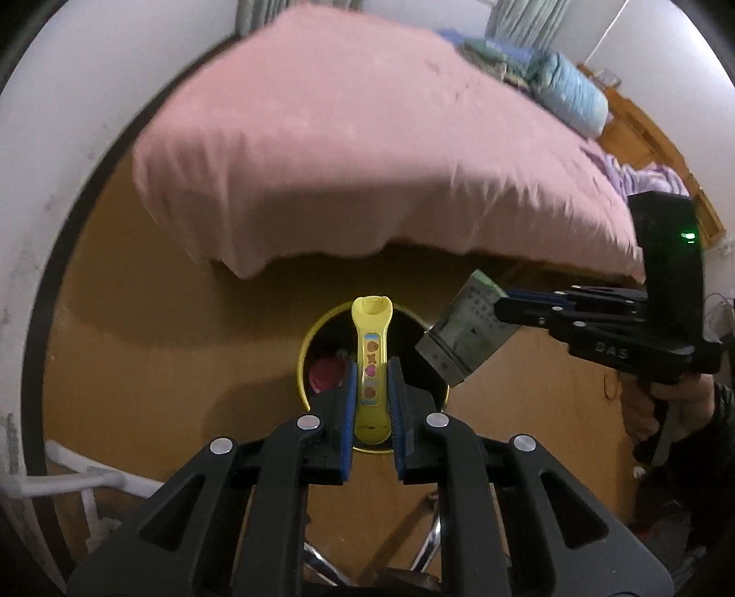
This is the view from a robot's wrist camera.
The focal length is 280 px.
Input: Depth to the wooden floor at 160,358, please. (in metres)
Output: about 0.505 metres
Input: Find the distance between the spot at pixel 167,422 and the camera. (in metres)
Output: about 0.453 metres
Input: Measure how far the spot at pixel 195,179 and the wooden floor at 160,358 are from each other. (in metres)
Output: about 0.422 metres
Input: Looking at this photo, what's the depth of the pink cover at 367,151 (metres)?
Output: about 0.367 metres
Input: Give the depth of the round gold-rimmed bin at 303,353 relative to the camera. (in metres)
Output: about 0.378 metres
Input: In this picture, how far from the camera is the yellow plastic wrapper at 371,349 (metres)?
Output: about 0.117 metres
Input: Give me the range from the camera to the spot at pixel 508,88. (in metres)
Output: about 1.010 metres
